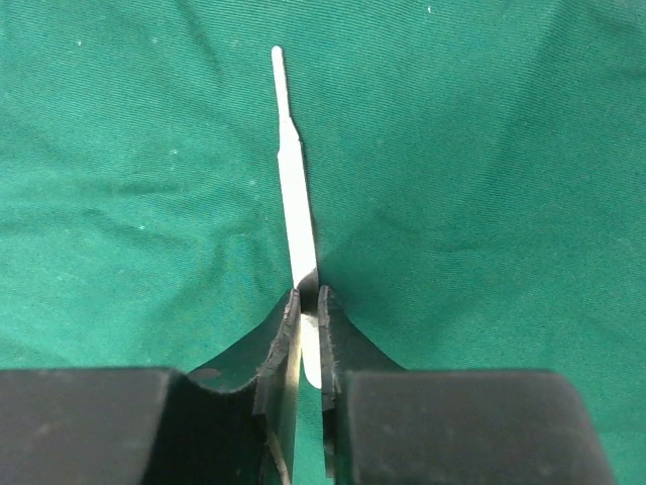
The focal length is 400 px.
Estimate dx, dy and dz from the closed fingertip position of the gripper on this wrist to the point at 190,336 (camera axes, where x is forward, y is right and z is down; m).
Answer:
(0.006, -0.048, 0.017)

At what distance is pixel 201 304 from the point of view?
0.15m

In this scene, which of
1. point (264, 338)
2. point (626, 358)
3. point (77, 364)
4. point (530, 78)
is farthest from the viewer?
point (77, 364)

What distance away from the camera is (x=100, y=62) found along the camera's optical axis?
127mm

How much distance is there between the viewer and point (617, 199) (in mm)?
122

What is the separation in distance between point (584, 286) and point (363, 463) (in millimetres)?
132

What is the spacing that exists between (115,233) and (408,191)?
107 millimetres

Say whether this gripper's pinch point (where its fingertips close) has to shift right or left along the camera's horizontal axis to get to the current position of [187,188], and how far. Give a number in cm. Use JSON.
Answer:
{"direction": "left", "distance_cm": 4.3}

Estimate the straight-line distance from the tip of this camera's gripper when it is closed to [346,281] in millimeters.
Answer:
17

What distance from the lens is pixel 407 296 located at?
0.459 ft

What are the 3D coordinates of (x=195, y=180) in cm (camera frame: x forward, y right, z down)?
(13.7, -4.5, -2.2)

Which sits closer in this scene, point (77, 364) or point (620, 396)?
point (620, 396)

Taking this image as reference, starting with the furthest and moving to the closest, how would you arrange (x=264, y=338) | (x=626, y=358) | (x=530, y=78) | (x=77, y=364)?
(x=77, y=364) → (x=626, y=358) → (x=530, y=78) → (x=264, y=338)

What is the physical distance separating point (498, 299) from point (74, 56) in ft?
0.53

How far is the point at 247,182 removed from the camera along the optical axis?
13.6 cm

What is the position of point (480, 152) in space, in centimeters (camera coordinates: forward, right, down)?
(12.3, 4.8, -2.9)

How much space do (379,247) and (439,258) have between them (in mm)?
21

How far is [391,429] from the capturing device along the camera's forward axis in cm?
3.1

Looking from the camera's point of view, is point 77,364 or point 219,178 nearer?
point 219,178

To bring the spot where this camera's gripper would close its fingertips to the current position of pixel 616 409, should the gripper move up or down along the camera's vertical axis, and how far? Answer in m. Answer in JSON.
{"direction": "down", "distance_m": 0.040}

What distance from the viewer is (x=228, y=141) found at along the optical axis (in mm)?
132

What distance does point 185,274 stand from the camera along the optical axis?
0.15 metres

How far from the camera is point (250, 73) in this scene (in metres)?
0.12

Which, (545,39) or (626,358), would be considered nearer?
(545,39)

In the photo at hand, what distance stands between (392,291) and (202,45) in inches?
3.96

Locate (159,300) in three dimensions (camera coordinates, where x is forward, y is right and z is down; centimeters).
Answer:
(15.3, -6.3, 2.1)

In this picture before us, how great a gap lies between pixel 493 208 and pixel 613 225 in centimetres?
3.8
